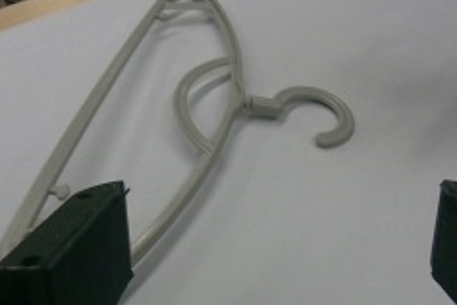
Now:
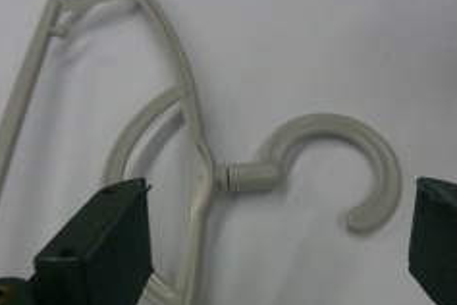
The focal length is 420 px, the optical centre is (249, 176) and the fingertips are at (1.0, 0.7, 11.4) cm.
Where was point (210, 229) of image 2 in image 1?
[232, 130]
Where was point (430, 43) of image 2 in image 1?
[391, 72]
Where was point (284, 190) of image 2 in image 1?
[282, 121]
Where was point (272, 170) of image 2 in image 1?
[278, 104]
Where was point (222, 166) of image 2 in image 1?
[249, 96]
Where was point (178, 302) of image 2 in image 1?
[207, 144]
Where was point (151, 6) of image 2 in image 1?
[222, 18]
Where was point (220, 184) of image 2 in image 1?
[246, 104]
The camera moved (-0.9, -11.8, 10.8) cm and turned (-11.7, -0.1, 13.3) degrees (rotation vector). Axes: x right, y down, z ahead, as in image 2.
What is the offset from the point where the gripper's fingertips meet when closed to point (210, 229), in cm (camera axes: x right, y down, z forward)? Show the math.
Match in image 1: (232, 130)
Lens distortion: small
With the camera's turn undone = (232, 130) rotated by (11.7, 0.1, -13.3) degrees = (211, 46)
Shift in y = 46 - 229 = -183 px
Pixels from centre = 46 - 176 = -130 px
Depth = (focal length · move down - pixels from centre · move ahead) / shift = (420 · (-11.8) - (-130) · 10.8) / (-183) = (-4956 - (-1404)) / (-183) = -3552 / (-183) = 19.4 cm
Right of the camera = (x - centre x) · depth / focal length = (210 - 249) · 19.4 / 420 = -1.8 cm
Down from the camera = (y - centre y) · depth / focal length = (229 - 176) · 19.4 / 420 = 2.4 cm
Offset = (right, down, depth) - fingertips = (-1.8, 2.4, 19.4) - (1.0, 0.7, 11.4) = (-2.8, 1.7, 8.0) cm
Between the fingers? no
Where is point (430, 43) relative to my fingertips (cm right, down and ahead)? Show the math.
Match in image 1: (391, 72)
Lens distortion: small
With the camera's turn undone = (391, 72) rotated by (11.7, 0.1, -13.3) degrees = (363, -58)
Shift in y = -58 - 43 = -101 px
Pixels from centre = -58 - 176 = -234 px
Depth = (focal length · move down - pixels from centre · move ahead) / shift = (420 · (-11.8) - (-234) · 10.8) / (-101) = (-4956 - (-2527.2)) / (-101) = -2428.8 / (-101) = 24.0 cm
Right of the camera = (x - centre x) · depth / focal length = (430 - 249) · 24.0 / 420 = 10.3 cm
Down from the camera = (y - centre y) · depth / focal length = (43 - 176) · 24.0 / 420 = -7.6 cm
Offset = (right, down, depth) - fingertips = (10.3, -7.6, 24.0) - (1.0, 0.7, 11.4) = (9.3, -8.3, 12.6) cm
Between the fingers? no
